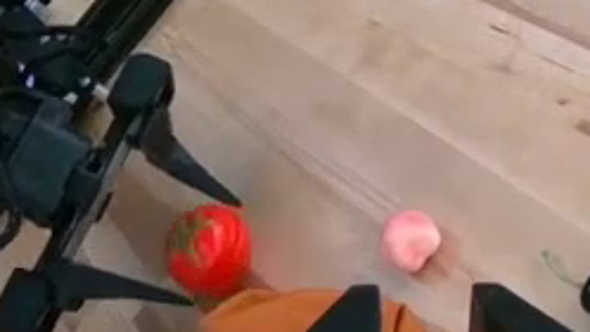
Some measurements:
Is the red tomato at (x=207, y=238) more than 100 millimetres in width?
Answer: nope
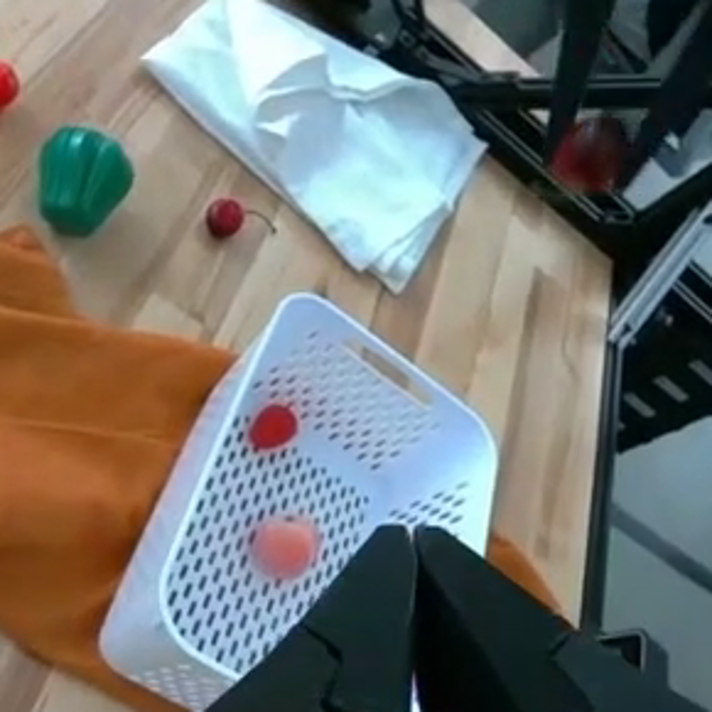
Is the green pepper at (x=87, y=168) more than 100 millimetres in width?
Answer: nope
